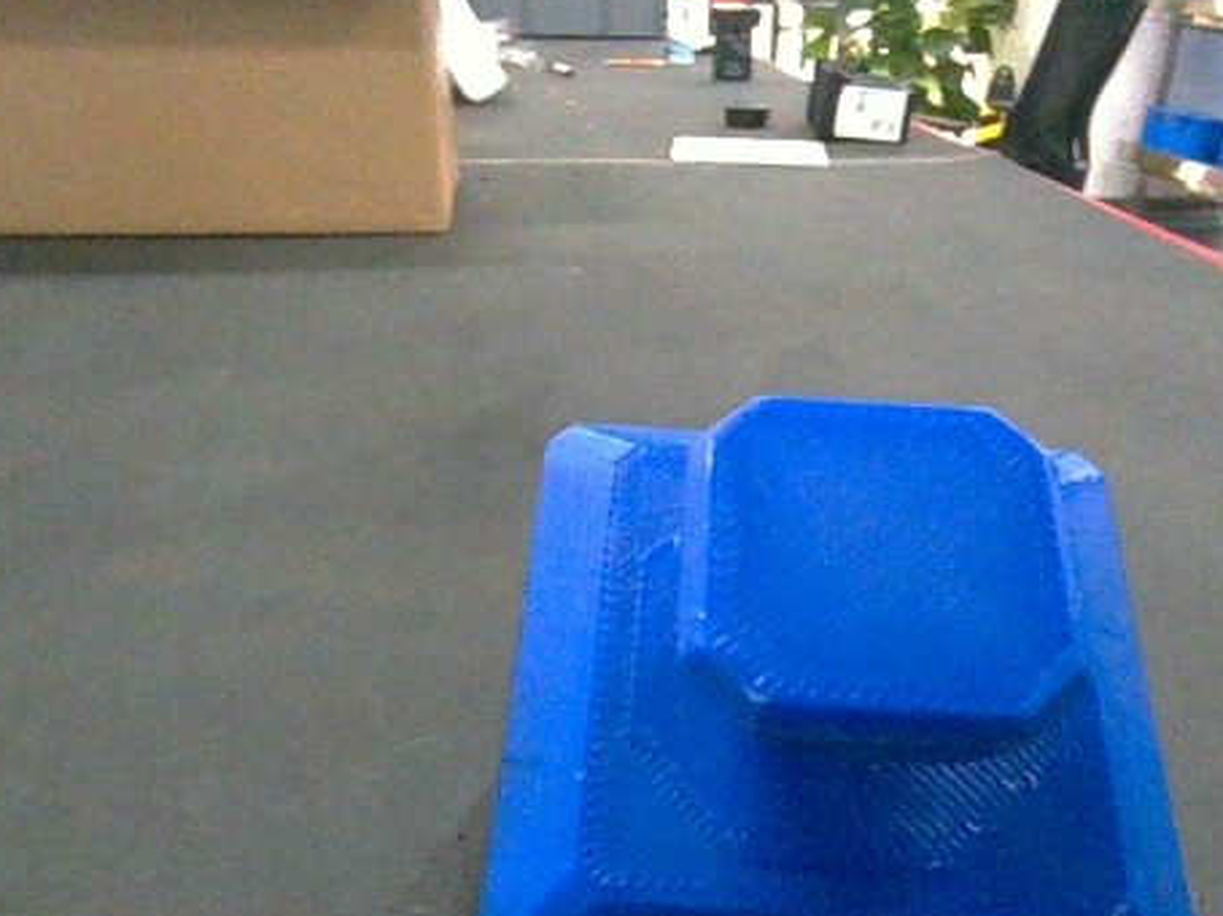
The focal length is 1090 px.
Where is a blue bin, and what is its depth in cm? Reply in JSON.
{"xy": [839, 863], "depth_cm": 6.5}
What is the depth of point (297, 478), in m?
0.616
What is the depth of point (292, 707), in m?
0.441
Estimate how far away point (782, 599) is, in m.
0.063
